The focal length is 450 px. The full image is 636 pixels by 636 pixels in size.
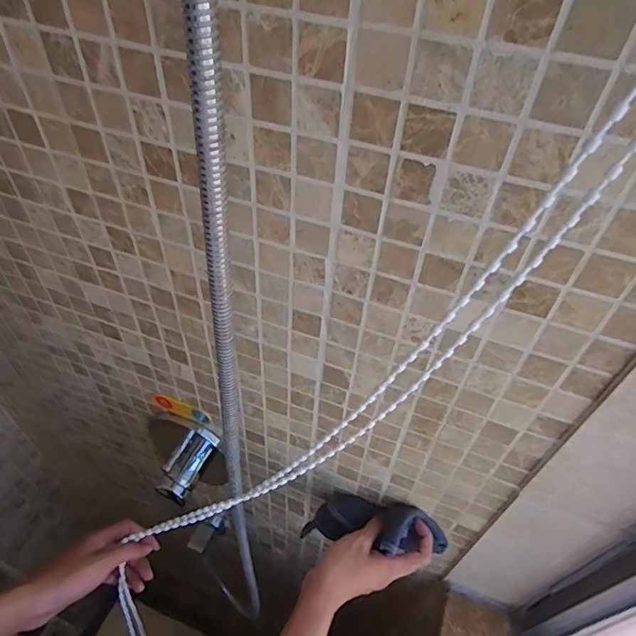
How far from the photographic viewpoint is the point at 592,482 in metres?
0.366

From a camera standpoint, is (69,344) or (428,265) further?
(69,344)

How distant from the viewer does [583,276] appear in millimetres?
252

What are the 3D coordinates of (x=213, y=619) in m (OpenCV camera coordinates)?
(-0.354, 1.027, 1.535)

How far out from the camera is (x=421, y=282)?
29.5 centimetres

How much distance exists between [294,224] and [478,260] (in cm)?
12.0

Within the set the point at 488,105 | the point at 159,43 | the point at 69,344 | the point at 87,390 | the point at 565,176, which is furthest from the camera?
the point at 87,390

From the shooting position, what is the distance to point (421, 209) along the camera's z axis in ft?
0.851

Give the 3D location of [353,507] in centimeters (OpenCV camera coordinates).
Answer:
(4.2, 22.5, 53.6)

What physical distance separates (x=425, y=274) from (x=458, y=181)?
0.220 ft

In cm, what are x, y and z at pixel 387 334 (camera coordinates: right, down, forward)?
(5.2, 1.3, 33.9)

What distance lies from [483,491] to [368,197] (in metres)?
0.322

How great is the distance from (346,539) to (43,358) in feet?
1.522

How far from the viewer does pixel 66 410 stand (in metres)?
0.716

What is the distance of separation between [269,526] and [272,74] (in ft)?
2.297

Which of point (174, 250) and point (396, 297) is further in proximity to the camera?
point (174, 250)

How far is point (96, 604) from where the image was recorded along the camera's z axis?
53.70 inches

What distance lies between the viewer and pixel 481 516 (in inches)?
18.53

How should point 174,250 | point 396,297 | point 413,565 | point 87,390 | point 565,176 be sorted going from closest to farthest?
point 565,176 < point 396,297 < point 174,250 < point 413,565 < point 87,390

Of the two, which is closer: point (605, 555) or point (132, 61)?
point (132, 61)

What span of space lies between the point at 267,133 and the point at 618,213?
0.624 feet

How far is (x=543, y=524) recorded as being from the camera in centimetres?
43.7

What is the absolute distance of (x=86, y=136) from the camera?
1.026 ft
